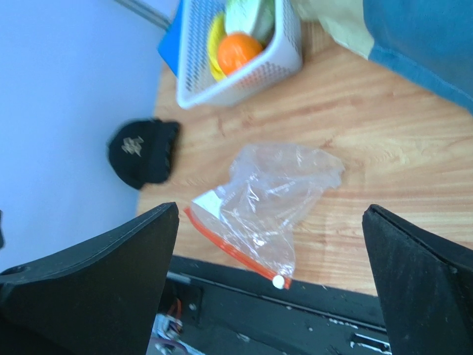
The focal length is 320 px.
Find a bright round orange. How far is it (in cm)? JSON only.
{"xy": [239, 47], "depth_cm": 53.4}
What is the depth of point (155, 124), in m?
0.795
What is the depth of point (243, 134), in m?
0.618
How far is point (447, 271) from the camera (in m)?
0.078
